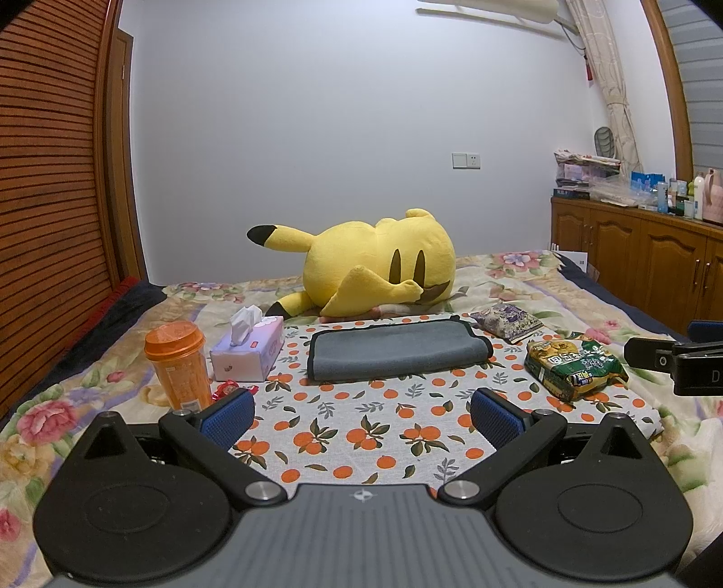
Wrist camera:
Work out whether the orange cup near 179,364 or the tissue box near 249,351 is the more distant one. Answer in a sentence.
The tissue box lies farther out.

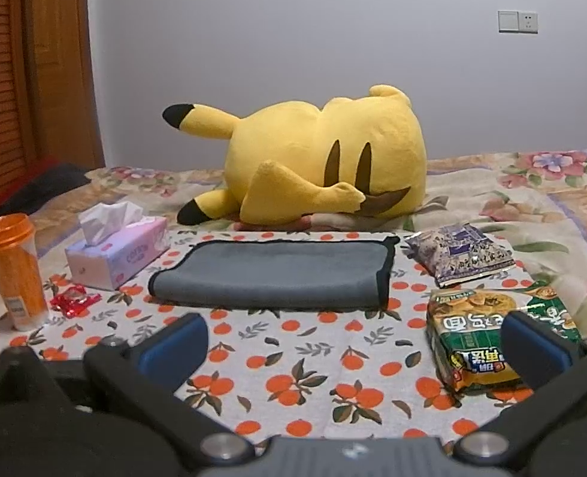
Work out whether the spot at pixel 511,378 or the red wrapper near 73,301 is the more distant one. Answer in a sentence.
The red wrapper near 73,301 lies farther out.

